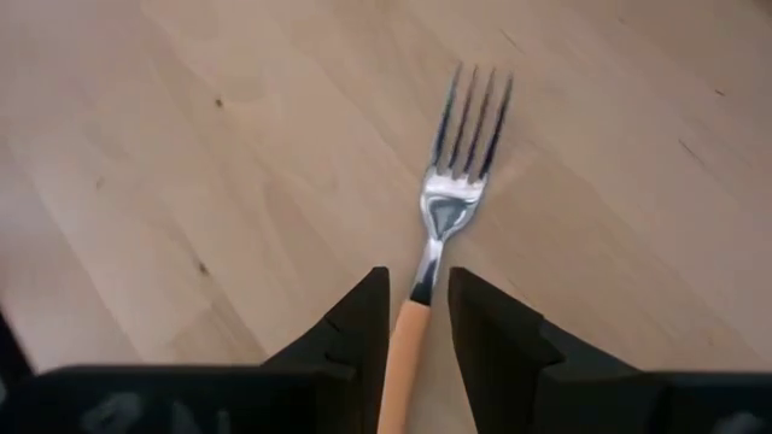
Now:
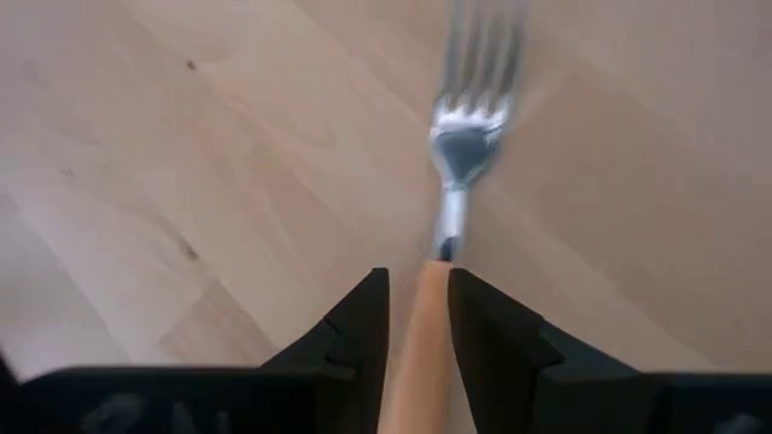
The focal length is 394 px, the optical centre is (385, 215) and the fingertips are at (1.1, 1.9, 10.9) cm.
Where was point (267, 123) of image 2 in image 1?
[280, 163]
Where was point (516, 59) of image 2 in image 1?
[497, 138]
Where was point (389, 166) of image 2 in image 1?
[382, 215]
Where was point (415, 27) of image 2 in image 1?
[417, 99]
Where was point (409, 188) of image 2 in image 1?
[398, 235]
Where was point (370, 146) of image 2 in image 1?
[369, 195]
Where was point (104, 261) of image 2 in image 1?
[123, 266]
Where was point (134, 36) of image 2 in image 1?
[171, 69]
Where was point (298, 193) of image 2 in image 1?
[301, 227]
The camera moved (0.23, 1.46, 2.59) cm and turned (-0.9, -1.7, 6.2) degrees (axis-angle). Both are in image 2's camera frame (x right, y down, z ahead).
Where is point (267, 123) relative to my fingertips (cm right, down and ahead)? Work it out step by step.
In image 1: (280, 163)
Lens distortion: small
Without the rotation = (280, 163) rotated by (0.9, 1.7, -6.2) degrees = (287, 168)
Parallax in y = 168 - 123 = 45 px
Pixels from centre = 168 - 215 = -47 px
Depth = (focal length * move down - pixels from centre * move ahead) / parallax = (394 * 1.46 - (-47) * 2.59) / 45 = (575.24 - (-121.73)) / 45 = 696.97 / 45 = 15.5 cm
Right of the camera = (x - centre x) * depth / focal length = (267 - 385) * 15.5 / 394 = -4.6 cm
Down from the camera = (y - centre y) * depth / focal length = (123 - 215) * 15.5 / 394 = -3.6 cm
Offset = (right, down, depth) - fingertips = (-4.6, -3.6, 15.5) - (1.1, 1.9, 10.9) = (-5.7, -5.5, 4.6) cm
Between the fingers? no
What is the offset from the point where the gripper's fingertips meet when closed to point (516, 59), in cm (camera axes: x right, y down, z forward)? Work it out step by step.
In image 1: (497, 138)
Lens distortion: small
Without the rotation = (497, 138) rotated by (0.9, 1.7, -6.2) degrees = (501, 118)
Parallax in y = 118 - 59 = 59 px
Pixels from centre = 118 - 215 = -97 px
Depth = (focal length * move down - pixels from centre * move ahead) / parallax = (394 * 1.46 - (-97) * 2.59) / 59 = (575.24 - (-251.23)) / 59 = 826.47 / 59 = 14.0 cm
Right of the camera = (x - centre x) * depth / focal length = (516 - 385) * 14.0 / 394 = 4.7 cm
Down from the camera = (y - centre y) * depth / focal length = (59 - 215) * 14.0 / 394 = -5.5 cm
Offset = (right, down, depth) - fingertips = (4.7, -5.5, 14.0) - (1.1, 1.9, 10.9) = (3.6, -7.4, 3.1) cm
Between the fingers? no
